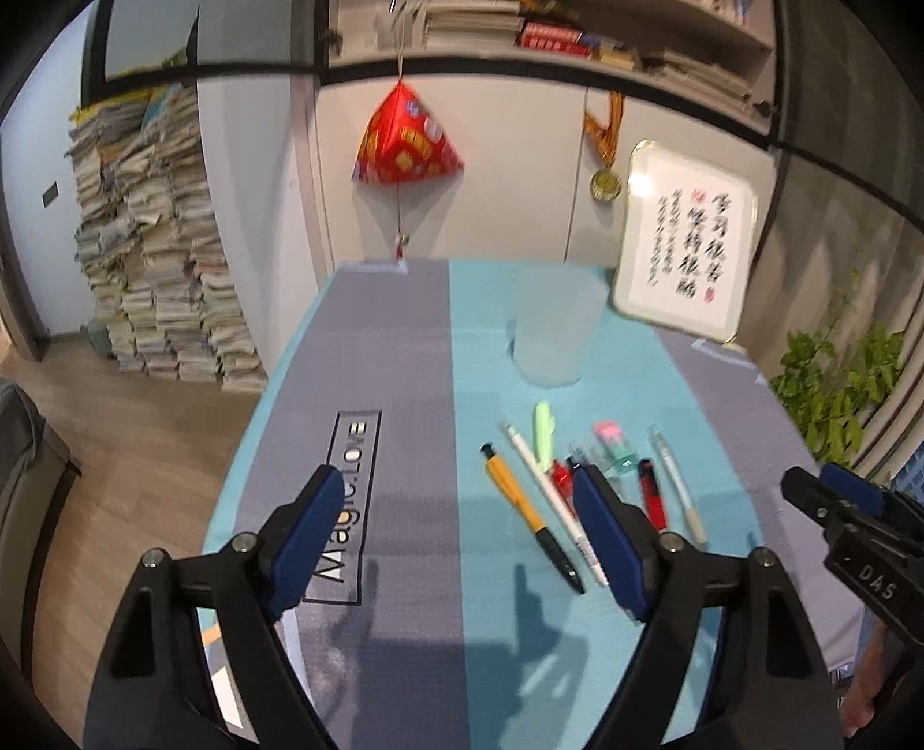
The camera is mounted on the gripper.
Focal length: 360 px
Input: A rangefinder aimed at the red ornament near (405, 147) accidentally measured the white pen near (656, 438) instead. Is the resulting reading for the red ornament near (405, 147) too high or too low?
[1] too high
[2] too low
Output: [2]
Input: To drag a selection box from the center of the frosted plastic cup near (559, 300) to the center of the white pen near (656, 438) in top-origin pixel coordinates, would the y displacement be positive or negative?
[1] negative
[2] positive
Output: [2]
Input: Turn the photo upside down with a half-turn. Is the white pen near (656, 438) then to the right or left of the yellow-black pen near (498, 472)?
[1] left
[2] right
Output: [1]
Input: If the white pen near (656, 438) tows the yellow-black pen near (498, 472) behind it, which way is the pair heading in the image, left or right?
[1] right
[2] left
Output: [1]
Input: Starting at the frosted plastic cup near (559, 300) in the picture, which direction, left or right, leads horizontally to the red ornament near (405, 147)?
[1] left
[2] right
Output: [1]
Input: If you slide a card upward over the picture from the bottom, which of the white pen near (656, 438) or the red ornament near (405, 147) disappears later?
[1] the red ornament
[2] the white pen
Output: [1]
